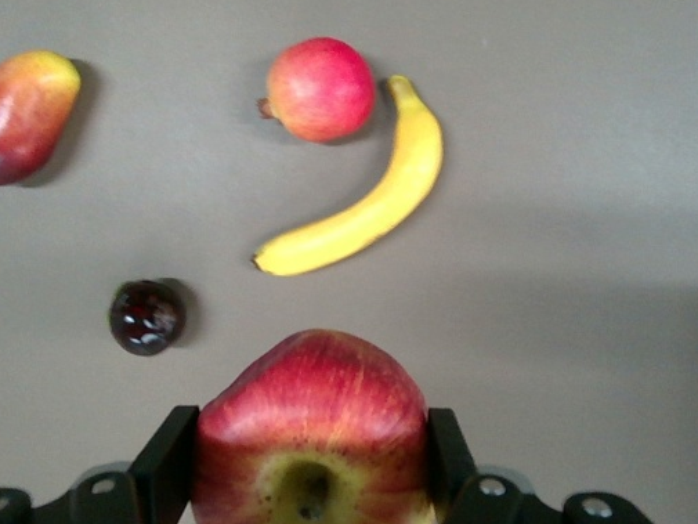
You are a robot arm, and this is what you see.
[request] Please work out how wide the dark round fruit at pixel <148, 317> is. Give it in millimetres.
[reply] 58 millimetres.
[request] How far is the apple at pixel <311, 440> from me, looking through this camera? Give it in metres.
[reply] 0.13 metres.
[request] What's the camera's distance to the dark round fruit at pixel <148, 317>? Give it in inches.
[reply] 17 inches.
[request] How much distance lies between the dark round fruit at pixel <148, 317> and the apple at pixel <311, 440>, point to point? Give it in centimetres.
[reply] 33 centimetres.
